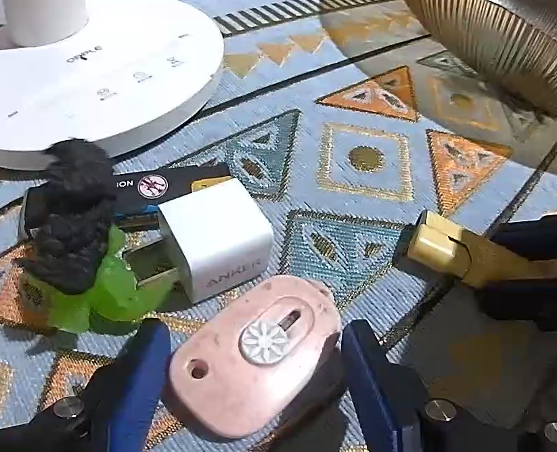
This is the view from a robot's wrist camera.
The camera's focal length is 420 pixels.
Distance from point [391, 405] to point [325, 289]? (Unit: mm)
56 mm
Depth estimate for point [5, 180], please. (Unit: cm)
15.1 cm
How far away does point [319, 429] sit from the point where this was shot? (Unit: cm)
11.4 cm
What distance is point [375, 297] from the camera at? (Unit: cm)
14.5 cm
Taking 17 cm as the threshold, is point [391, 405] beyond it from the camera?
no
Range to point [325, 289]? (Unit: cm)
13.2 cm
